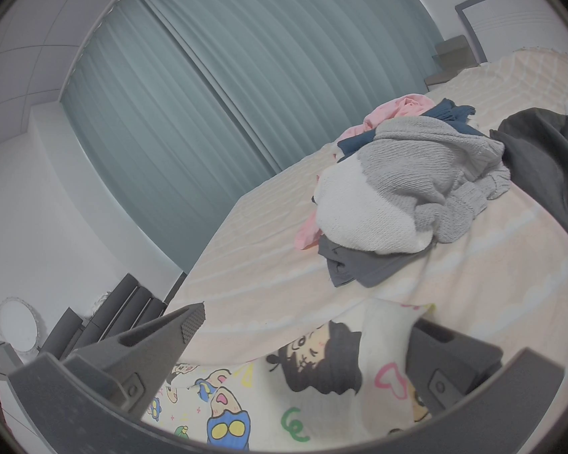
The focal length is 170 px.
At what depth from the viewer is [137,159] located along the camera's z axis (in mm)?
1214

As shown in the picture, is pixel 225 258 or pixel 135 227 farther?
pixel 135 227

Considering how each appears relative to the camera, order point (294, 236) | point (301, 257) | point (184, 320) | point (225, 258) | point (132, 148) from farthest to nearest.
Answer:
point (132, 148), point (225, 258), point (294, 236), point (301, 257), point (184, 320)

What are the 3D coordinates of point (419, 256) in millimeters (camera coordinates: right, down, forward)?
(146, 33, 157)

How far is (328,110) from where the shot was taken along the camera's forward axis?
0.989 meters

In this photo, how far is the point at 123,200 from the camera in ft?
4.596

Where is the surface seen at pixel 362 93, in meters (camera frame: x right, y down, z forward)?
(0.531, -0.878, 0.903)

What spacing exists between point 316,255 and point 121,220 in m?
2.099

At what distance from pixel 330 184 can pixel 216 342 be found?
286 mm

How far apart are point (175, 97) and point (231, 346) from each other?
1.538m

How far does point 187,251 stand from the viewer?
5.749ft

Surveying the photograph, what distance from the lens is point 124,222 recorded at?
142.8 cm

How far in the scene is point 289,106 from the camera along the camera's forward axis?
99.1cm

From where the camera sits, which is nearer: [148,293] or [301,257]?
[301,257]

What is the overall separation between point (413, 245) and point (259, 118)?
120.4 centimetres

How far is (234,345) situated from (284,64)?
135.6cm

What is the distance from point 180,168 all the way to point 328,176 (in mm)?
1467

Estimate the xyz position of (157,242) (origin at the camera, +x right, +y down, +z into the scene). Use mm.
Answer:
(-1410, 189, 1670)

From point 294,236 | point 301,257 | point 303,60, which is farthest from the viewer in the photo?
point 303,60

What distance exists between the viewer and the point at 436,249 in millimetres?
148

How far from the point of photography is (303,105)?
982 mm

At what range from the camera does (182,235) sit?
1643 mm
